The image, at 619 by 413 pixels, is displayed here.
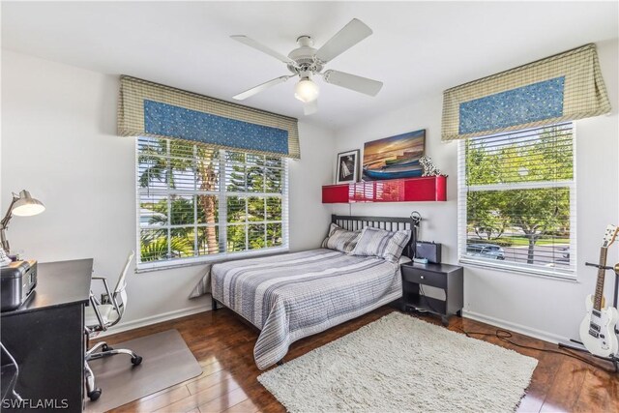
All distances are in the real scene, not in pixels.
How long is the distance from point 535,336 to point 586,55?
2455 mm

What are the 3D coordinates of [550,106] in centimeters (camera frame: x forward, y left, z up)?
(242, -211, 87)

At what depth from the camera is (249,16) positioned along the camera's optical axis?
1.87 meters

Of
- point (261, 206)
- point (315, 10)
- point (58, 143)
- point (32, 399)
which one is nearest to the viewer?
point (32, 399)

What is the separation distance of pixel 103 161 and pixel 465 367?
12.0ft

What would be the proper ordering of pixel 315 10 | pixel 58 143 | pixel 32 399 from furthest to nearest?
pixel 58 143 > pixel 315 10 > pixel 32 399

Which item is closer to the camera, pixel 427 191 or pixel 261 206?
pixel 427 191

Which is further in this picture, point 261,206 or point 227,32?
point 261,206

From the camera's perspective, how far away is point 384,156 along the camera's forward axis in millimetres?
3811

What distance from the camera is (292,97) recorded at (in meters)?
3.26

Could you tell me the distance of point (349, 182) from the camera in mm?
4297

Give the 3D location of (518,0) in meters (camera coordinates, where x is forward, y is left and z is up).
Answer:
(1.73, -1.31, 1.29)

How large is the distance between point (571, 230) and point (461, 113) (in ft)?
4.87

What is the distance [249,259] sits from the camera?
11.1 ft

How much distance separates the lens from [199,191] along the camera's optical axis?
10.8 feet

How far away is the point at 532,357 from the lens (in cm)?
224

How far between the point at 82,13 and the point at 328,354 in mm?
3034

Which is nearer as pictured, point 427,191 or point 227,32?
point 227,32

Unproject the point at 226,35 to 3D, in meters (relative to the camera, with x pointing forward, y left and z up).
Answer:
(2.07, 0.62, 1.28)

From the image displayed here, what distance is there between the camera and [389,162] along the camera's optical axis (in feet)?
12.3

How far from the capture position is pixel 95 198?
2.66 metres

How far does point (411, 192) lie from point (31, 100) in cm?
382

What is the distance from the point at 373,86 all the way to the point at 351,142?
89.6 inches
